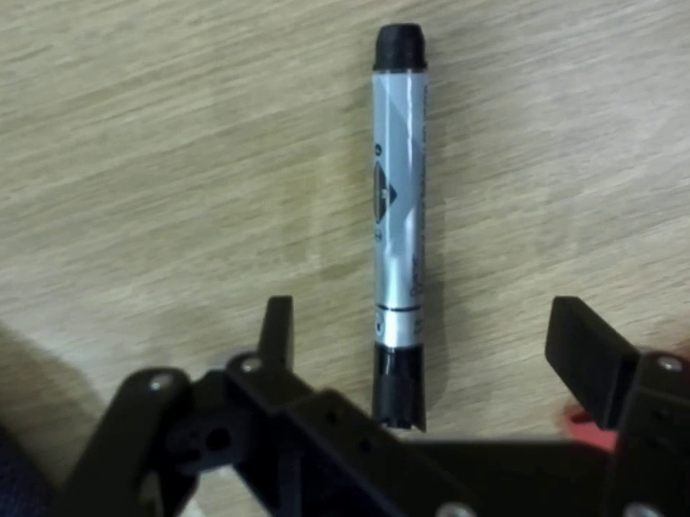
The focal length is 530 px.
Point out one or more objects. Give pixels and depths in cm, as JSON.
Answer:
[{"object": "marker", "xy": [399, 216], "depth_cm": 16.0}]

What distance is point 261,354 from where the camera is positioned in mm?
123

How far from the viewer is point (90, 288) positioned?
0.576 feet

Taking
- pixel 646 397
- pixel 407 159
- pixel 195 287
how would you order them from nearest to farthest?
pixel 646 397 < pixel 407 159 < pixel 195 287

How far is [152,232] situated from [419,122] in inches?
3.62

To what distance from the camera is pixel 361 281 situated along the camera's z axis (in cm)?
18.2

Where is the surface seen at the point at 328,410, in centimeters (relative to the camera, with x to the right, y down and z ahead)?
(-0.3, 2.7, 9.4)

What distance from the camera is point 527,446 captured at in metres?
0.096

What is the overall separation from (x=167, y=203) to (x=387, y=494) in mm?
125

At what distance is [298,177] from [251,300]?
0.046m

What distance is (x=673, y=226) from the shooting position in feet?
0.602

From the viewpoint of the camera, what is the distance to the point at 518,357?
19.5 cm

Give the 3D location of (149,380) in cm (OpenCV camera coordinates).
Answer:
(-4.0, 2.5, 10.7)

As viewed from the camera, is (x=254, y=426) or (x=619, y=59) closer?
(x=254, y=426)

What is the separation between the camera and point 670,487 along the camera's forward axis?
76 millimetres

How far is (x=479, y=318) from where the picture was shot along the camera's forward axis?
0.189 meters

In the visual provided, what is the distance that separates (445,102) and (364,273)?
0.061 m
